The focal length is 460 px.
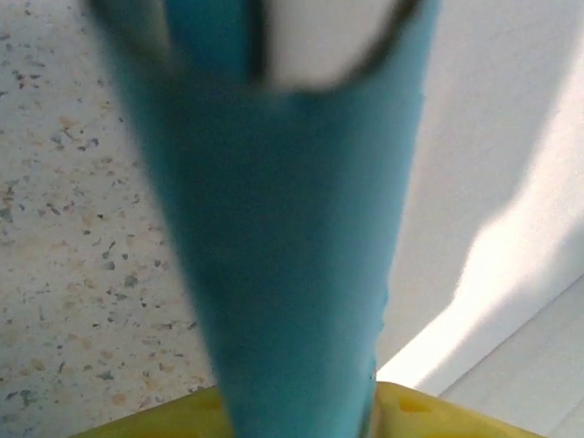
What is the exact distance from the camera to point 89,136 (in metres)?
0.14

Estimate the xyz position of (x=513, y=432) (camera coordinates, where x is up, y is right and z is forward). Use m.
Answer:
(-0.032, 0.033, 0.066)

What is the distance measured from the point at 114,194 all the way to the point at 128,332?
0.134 ft

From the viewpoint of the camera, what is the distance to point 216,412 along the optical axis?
74 millimetres

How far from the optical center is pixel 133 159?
0.14 meters

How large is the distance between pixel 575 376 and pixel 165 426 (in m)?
0.19

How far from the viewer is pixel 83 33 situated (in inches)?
6.15

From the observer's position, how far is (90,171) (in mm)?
136

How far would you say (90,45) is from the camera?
15.6 centimetres

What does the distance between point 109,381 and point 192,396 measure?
45 mm

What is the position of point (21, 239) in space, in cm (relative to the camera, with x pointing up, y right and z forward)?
(-0.5, -7.0, 12.0)

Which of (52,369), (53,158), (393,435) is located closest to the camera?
(393,435)

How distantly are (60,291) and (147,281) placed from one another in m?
0.02

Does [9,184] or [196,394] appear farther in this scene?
[9,184]

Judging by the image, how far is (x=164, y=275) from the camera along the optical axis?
5.21 inches

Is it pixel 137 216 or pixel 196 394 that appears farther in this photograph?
pixel 137 216

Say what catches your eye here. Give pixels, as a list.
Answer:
- raised blue wall (283, 193)

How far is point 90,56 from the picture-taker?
0.15 meters
